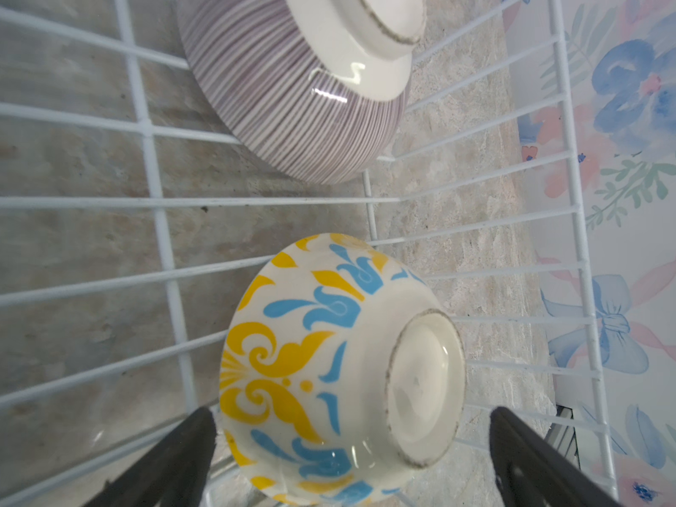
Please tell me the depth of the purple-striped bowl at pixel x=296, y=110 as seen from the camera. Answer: about 10.7 centimetres
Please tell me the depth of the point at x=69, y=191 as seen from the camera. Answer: about 11.2 centimetres
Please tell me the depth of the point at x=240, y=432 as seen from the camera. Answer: about 10.2 centimetres
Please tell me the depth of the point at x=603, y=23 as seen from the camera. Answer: about 37.8 centimetres
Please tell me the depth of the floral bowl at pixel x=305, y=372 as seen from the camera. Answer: about 9.7 centimetres
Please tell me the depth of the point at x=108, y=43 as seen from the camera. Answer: about 12.4 centimetres
